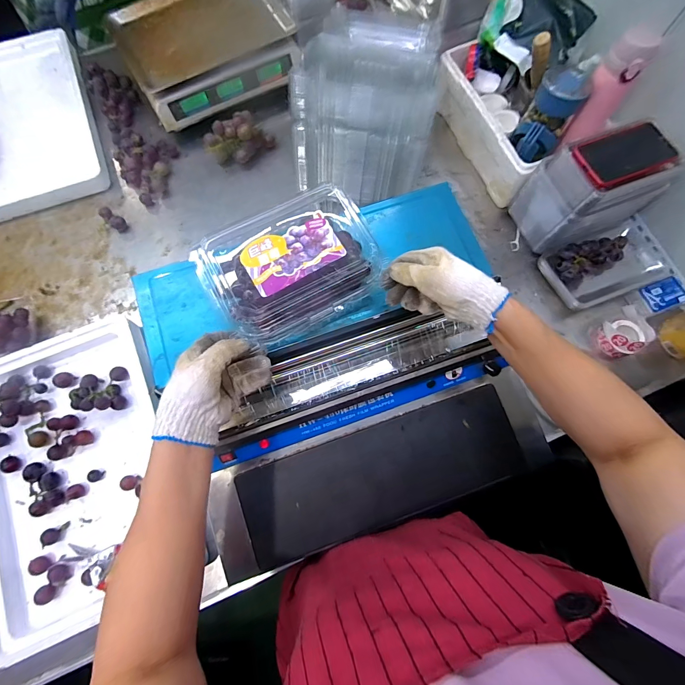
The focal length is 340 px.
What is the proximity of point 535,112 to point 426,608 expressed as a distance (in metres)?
0.802

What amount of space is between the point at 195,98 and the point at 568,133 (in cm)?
74.2

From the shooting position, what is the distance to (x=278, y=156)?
77.4 cm

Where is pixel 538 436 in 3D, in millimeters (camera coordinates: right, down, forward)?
(287, 137, 497)

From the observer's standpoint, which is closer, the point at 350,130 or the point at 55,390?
the point at 350,130

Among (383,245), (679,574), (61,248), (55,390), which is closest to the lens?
(679,574)

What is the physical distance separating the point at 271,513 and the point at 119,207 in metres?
0.692

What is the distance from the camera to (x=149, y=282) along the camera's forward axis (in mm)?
479

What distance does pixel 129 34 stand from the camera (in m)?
0.718

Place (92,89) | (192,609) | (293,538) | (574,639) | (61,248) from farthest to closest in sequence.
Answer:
(92,89)
(61,248)
(293,538)
(192,609)
(574,639)

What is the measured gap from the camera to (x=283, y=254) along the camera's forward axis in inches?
14.73

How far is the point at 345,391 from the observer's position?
0.435 m

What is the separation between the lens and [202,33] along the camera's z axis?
67.7 centimetres

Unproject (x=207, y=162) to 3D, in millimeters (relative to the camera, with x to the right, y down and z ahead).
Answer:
(-295, -392, 747)

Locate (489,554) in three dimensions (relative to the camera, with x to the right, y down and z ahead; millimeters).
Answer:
(123, 177, 282)

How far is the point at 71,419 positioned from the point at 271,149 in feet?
2.211

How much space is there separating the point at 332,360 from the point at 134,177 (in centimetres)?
64.0

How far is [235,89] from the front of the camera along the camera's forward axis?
2.447ft

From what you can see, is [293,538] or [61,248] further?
[61,248]

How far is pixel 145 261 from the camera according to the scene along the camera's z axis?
2.244 feet

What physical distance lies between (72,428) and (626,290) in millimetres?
1043

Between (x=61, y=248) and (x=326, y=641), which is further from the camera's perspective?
(x=61, y=248)

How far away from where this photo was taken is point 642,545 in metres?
0.285
